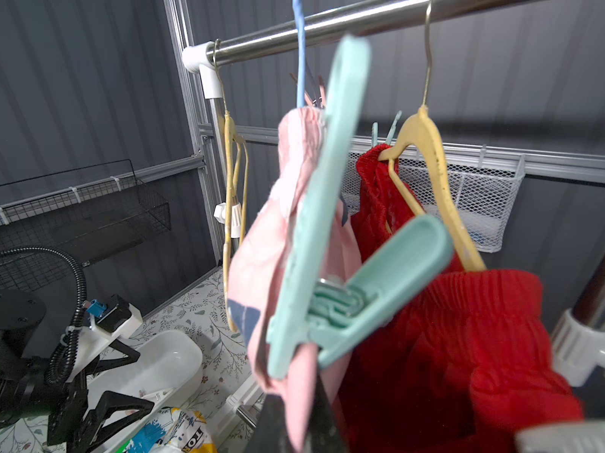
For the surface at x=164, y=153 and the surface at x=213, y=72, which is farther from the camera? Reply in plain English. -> The surface at x=164, y=153 lies farther out.
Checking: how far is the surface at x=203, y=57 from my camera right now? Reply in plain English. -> I'd estimate 12 inches.
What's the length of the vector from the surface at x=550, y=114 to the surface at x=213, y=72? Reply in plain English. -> Around 19 inches, point to point.
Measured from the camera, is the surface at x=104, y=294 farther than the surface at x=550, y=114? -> Yes.
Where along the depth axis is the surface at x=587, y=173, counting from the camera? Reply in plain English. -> Maybe 14 inches.
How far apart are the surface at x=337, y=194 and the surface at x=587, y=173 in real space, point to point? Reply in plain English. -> About 20 inches.
